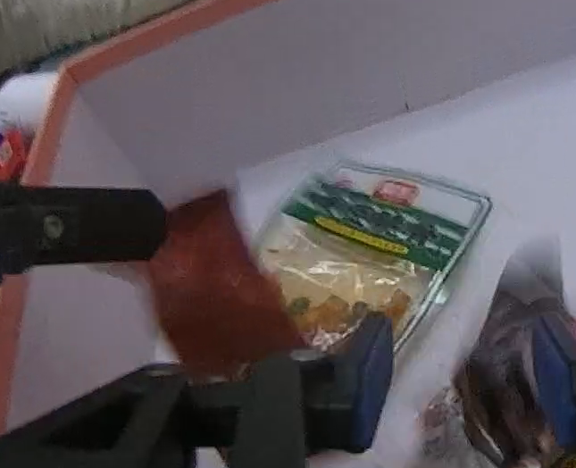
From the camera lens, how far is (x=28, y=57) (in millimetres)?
617

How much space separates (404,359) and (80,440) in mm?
224

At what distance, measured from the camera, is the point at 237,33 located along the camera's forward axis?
335mm

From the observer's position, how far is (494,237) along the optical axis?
30.9 cm

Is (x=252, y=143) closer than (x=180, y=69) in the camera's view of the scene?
No

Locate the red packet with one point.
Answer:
[219,288]

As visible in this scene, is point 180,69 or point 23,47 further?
point 23,47

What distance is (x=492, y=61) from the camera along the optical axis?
13.91 inches

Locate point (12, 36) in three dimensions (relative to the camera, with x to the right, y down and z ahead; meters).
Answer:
(-0.279, -0.180, 0.588)

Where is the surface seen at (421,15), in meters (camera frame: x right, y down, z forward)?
(0.068, -0.115, 0.330)

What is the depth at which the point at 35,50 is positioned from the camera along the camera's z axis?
60.6 centimetres

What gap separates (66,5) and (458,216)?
421 mm

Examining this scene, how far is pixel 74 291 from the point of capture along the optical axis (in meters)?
0.304

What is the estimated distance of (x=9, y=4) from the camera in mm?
566

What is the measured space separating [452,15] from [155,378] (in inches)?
11.50

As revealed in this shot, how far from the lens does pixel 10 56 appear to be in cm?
61.0

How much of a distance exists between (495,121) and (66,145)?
23.4 centimetres

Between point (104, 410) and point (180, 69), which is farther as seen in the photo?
point (180, 69)

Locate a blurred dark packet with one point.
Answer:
(505,386)
